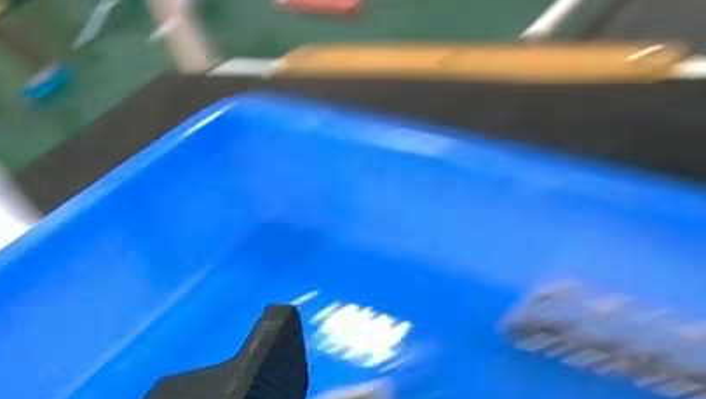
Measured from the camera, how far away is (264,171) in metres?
0.419

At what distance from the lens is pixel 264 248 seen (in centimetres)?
41.3

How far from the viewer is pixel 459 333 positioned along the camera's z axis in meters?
0.329

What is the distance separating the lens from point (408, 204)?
0.365m

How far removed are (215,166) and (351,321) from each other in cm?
11.3

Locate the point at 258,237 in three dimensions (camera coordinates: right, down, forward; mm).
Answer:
(-48, 21, 422)

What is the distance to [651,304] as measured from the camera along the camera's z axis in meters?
0.303

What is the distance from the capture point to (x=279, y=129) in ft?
1.297

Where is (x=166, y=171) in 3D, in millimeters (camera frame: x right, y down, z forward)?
(-87, -12, 392)

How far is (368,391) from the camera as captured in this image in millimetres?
295

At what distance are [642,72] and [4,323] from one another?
18.84 inches

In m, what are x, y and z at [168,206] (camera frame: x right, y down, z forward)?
(-0.087, 0.005, 0.393)

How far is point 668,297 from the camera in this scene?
0.979 feet

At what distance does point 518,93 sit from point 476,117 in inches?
2.10

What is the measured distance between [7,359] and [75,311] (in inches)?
1.31

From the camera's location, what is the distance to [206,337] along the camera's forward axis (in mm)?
372

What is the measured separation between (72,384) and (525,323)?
0.205m
